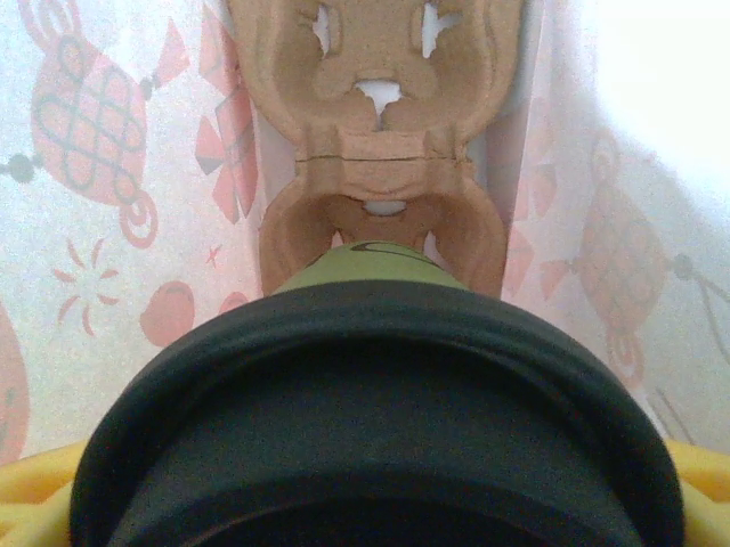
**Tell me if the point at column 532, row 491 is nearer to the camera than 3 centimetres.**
No.

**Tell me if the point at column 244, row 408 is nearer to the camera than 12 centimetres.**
Yes.

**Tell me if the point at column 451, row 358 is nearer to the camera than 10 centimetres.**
Yes.

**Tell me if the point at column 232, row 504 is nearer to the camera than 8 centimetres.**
Yes.

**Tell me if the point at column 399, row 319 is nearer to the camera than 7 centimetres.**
Yes.

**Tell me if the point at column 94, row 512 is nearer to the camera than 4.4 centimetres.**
No.

